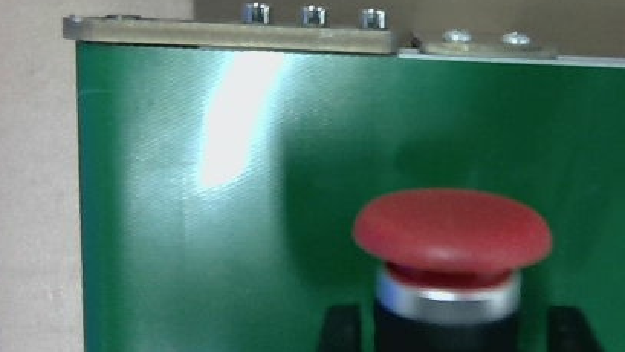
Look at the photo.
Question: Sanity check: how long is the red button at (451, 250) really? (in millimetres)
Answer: It's 41 millimetres long.

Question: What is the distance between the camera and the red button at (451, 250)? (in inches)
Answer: That's 5.4 inches.

